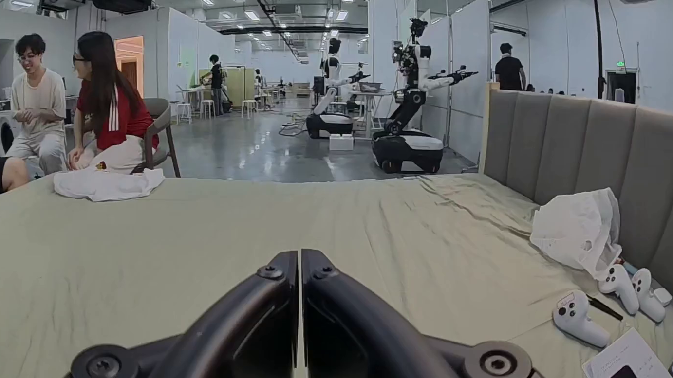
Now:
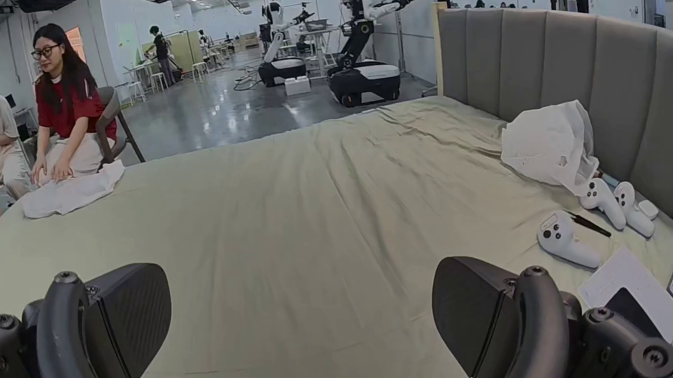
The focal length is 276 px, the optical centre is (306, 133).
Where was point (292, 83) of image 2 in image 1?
[337, 139]
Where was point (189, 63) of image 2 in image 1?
[240, 97]
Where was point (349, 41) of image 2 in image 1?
[400, 108]
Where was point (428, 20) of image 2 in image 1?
[479, 99]
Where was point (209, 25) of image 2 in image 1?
[266, 66]
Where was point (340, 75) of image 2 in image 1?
[385, 139]
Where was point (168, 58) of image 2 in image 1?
[221, 89]
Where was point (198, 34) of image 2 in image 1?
[254, 72]
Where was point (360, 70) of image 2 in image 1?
[405, 138]
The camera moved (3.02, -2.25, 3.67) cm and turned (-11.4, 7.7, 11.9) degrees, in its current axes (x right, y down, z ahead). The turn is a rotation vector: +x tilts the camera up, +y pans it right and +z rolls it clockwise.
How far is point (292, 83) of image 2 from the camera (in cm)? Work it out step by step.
In image 1: (337, 139)
Lens distortion: small
Corrected for the turn = (337, 139) rotated by (11.4, -7.7, -11.9) degrees = (295, 81)
Parallax in x = 295 − 292 = 3 px, too small to triangulate
Depth ≈ 340.4 cm
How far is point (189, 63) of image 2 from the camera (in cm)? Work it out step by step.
In image 1: (240, 97)
Lens distortion: too large to triangulate
Depth ≈ 635.1 cm
